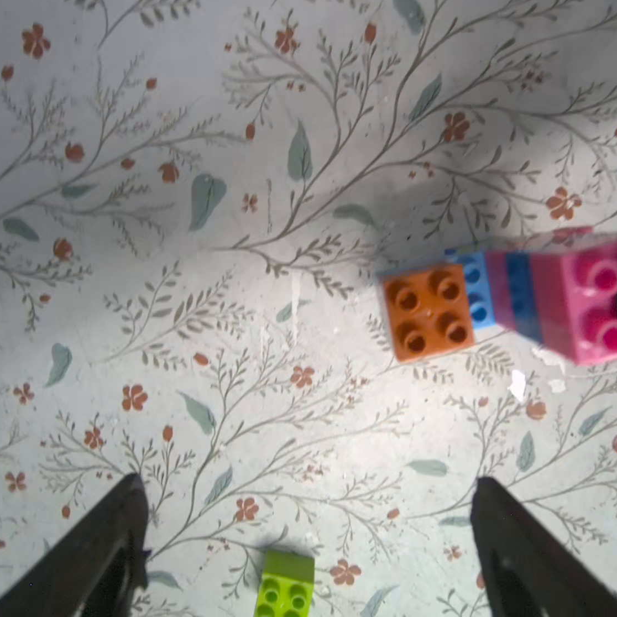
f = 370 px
The alignment correction needed for the loose lime green brick at (287, 582) in the gripper's own frame is 0.8 inches to the left and 6.1 inches down.
The arm brings its fingertips to the orange brick at (427, 312) by translating the gripper 1.6 inches to the right, 0.5 inches up and 2.5 inches forward.
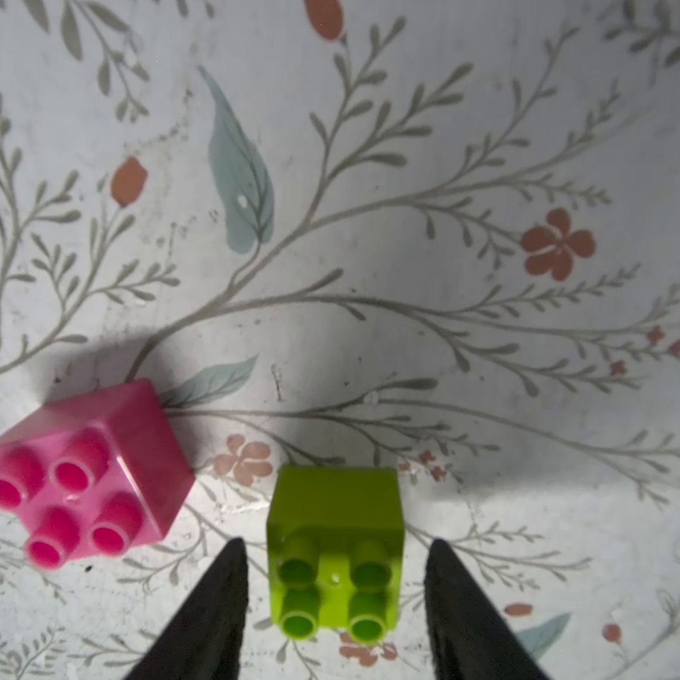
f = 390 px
The alignment correction needed for the pink brick at (86, 474) in the gripper's own frame is 2.1 inches to the left and 1.2 inches up.
The arm brings its fingertips to the lime green brick at (335, 515) by translating the gripper 0.1 inches to the left, 0.5 inches up and 0.0 inches forward.
